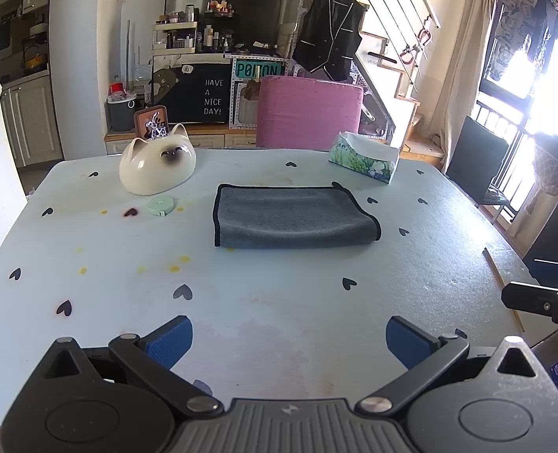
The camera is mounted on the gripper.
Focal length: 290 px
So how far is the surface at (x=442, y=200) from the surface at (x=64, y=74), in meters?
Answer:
2.427m
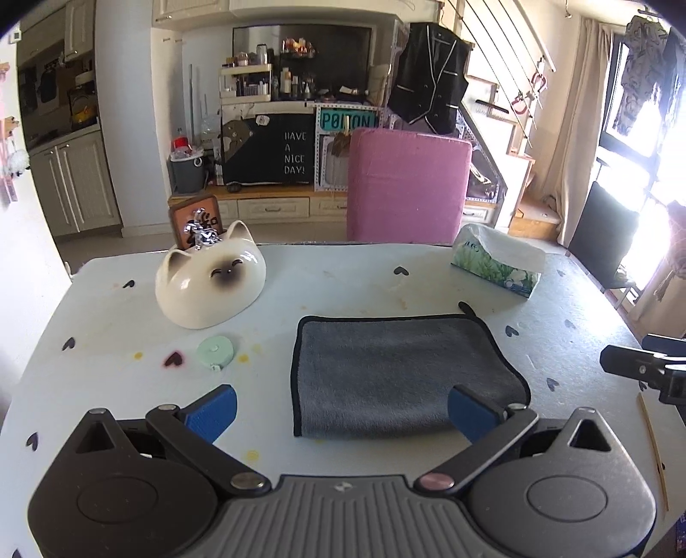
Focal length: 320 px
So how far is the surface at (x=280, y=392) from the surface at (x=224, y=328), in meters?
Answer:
0.136m
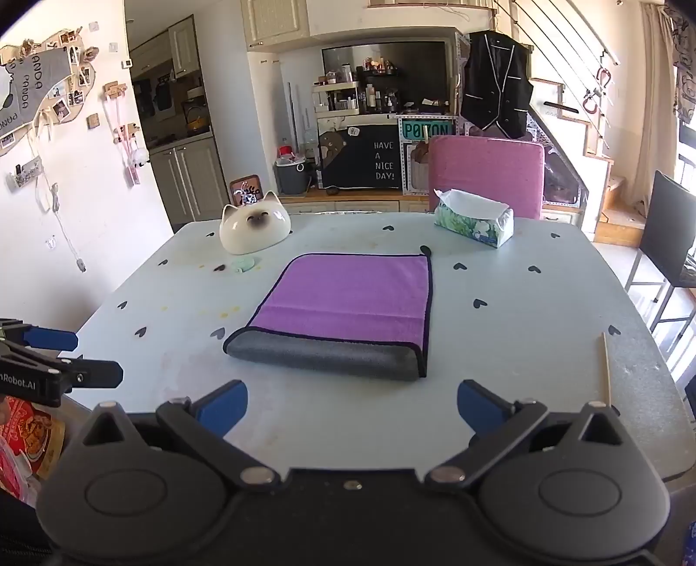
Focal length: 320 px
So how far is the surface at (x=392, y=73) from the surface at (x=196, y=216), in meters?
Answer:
2.068m
